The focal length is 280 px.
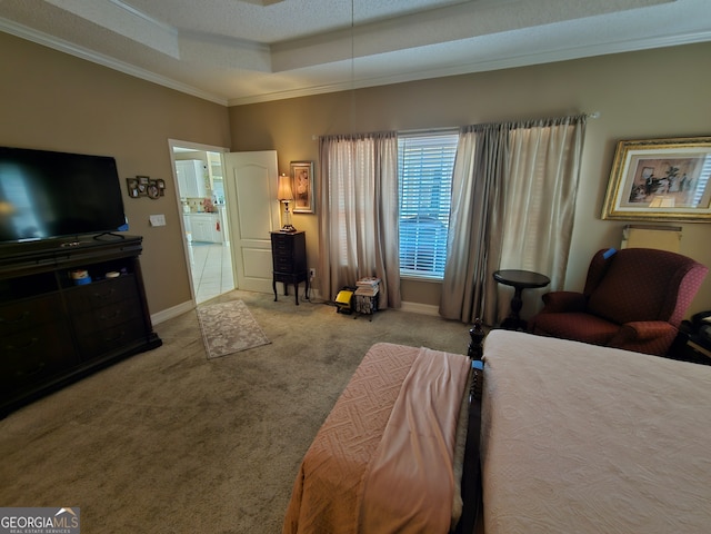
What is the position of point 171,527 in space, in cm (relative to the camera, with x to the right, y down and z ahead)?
(-88, 125, 134)

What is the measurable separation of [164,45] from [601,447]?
421 cm

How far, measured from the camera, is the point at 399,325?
11.1 ft

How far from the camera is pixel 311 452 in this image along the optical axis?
1109mm

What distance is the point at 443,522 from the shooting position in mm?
880

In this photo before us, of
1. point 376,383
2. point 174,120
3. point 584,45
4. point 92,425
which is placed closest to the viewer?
point 376,383

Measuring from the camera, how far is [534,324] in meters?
2.56

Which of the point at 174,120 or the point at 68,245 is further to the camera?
the point at 174,120

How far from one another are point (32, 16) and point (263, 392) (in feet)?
10.9

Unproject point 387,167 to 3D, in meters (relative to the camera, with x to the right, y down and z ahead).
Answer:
(0.38, -1.20, 3.37)

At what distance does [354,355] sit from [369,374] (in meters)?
1.26

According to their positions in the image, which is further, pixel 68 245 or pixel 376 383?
pixel 68 245

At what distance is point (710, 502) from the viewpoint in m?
0.84

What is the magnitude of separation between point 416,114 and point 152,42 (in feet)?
8.71

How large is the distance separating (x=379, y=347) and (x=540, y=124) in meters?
2.69

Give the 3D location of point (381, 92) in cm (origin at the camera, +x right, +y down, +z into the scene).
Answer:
(31, -206, 330)

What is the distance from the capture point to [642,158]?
2.56 metres

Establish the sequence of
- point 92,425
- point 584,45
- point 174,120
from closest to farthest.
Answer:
1. point 92,425
2. point 584,45
3. point 174,120

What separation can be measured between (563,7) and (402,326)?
3.12m

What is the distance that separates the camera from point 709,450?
40.2 inches

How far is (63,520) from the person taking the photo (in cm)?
138

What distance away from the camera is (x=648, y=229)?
2.63 m

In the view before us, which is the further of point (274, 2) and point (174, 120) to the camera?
point (174, 120)
